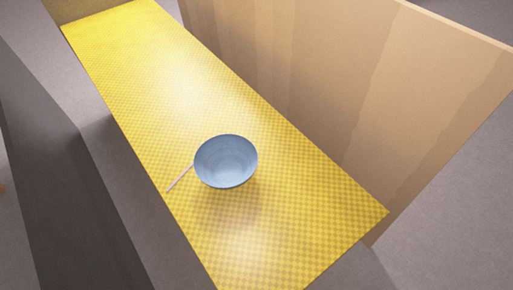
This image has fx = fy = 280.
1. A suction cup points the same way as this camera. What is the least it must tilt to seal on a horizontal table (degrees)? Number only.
37
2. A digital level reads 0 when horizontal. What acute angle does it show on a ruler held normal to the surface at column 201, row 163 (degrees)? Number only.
37
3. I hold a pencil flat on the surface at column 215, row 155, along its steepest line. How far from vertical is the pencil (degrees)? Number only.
48
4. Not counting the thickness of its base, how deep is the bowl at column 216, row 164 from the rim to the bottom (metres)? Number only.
0.080
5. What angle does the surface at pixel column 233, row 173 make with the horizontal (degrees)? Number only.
0
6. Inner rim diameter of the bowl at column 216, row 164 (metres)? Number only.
0.214
